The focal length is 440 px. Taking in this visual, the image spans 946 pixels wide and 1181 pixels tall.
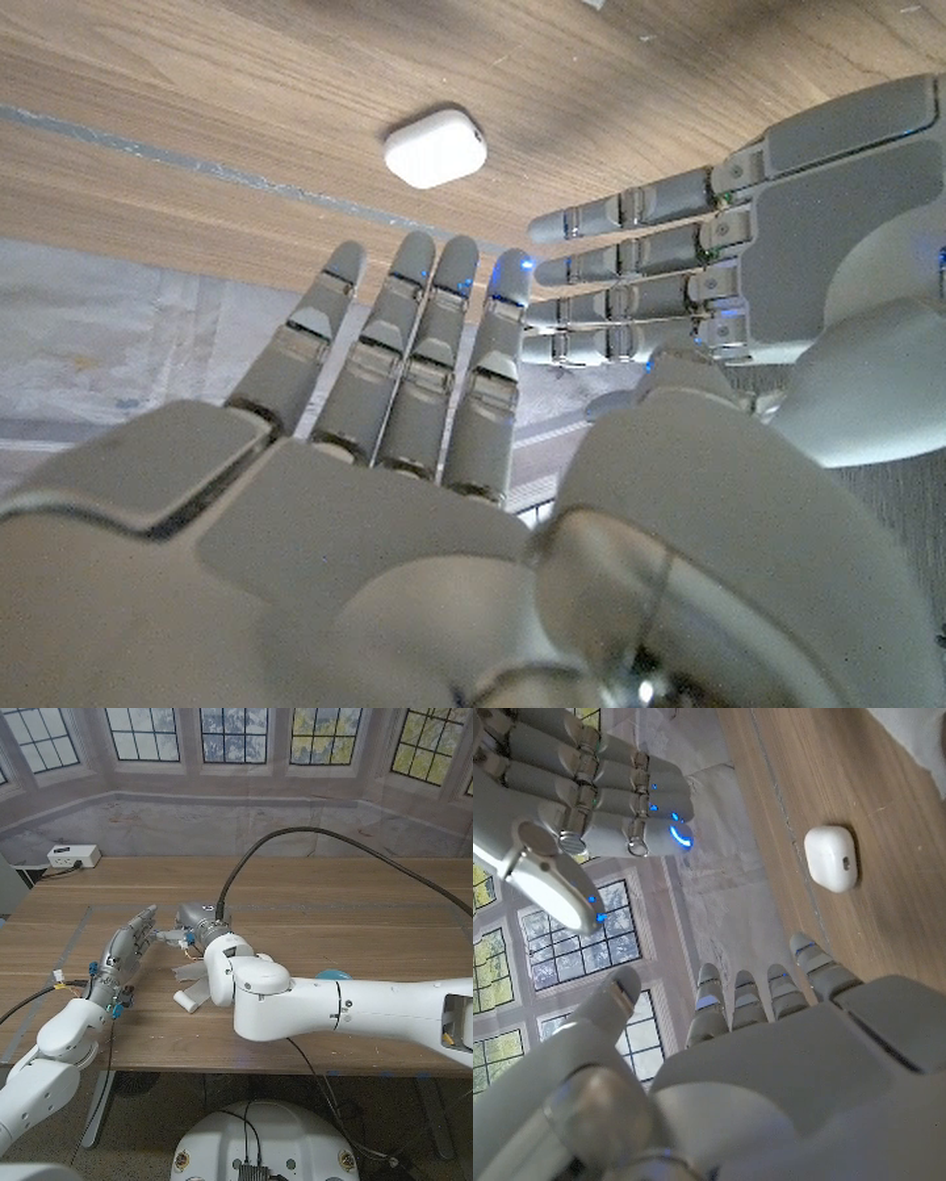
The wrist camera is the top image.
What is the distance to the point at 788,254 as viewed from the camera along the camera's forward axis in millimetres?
179

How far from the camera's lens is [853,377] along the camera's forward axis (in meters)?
0.145

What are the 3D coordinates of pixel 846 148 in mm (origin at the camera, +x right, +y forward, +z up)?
(130, 172, 67)

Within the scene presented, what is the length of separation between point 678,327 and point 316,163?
0.820 ft

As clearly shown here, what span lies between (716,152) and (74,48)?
1.193 feet

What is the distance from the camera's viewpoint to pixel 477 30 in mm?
206

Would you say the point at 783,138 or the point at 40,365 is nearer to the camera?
the point at 783,138

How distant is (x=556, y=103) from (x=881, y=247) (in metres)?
0.158

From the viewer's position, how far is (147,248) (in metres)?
0.444

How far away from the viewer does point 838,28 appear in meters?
0.213

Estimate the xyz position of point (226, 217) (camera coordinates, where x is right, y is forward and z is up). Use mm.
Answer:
(-223, 375, 113)

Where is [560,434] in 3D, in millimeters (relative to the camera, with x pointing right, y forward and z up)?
(150, 789, -132)

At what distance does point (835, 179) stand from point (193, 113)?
31.4 cm

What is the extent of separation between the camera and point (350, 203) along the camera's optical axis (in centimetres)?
35.3

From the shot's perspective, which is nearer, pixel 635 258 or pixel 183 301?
pixel 635 258

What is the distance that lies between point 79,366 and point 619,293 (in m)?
0.543

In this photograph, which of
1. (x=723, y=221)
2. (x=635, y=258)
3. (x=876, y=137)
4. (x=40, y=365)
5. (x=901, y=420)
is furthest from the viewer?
(x=40, y=365)

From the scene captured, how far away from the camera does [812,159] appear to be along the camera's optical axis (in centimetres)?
17.7

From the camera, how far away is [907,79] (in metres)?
0.167

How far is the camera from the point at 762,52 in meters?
0.224

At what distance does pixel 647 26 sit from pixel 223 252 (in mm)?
421

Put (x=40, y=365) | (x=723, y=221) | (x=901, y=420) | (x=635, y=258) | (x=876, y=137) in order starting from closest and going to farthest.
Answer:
1. (x=901, y=420)
2. (x=876, y=137)
3. (x=723, y=221)
4. (x=635, y=258)
5. (x=40, y=365)
